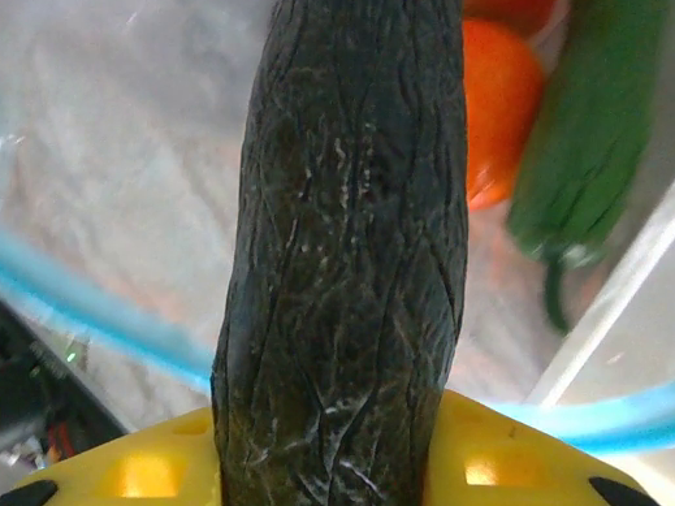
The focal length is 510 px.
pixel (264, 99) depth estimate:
2.3 in
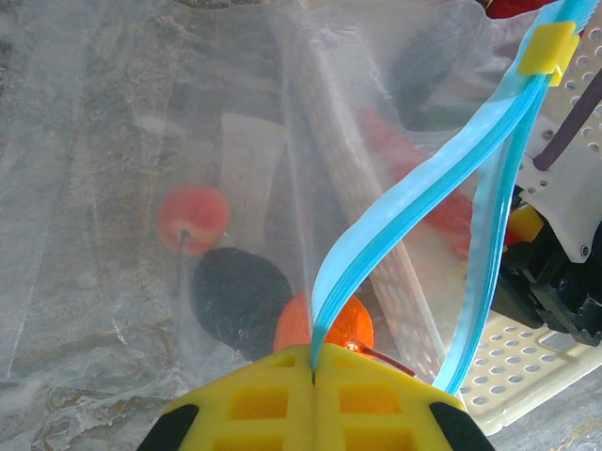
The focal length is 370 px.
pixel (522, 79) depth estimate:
3.8 in
